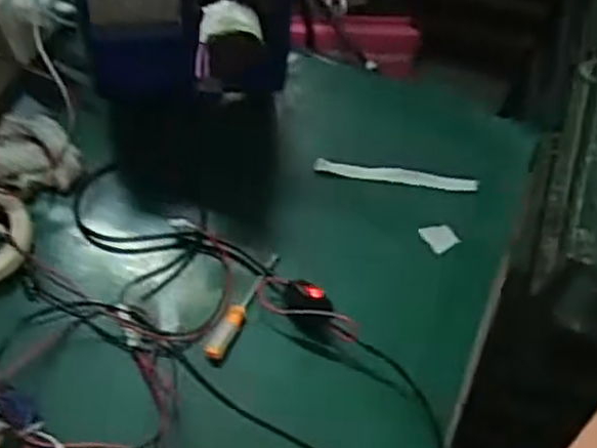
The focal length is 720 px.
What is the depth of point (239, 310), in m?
0.656
